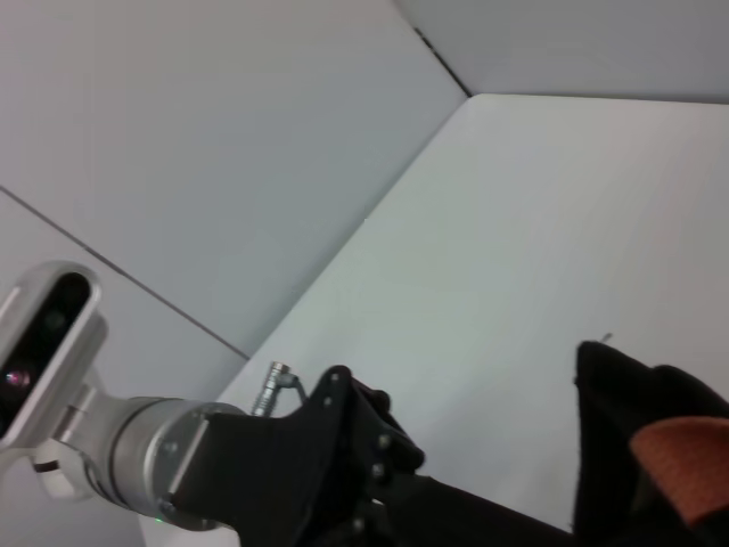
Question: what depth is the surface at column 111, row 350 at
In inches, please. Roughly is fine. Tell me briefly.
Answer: Roughly 29 in.

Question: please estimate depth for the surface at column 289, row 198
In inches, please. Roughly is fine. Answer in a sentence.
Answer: That's 30 in.

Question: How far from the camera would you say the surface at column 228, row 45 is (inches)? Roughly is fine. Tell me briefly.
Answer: About 27 in from the camera.

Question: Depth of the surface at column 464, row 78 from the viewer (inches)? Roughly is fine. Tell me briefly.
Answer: 31 in, roughly.

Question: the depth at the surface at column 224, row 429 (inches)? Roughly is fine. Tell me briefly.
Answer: About 9 in from the camera.

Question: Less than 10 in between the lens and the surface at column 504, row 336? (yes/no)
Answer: no

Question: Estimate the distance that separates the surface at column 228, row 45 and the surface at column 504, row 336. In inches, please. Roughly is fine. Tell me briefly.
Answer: Around 16 in.

